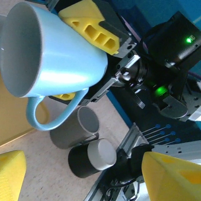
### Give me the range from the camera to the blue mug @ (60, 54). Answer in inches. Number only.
5.3

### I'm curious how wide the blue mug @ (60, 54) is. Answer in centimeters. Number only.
11.0

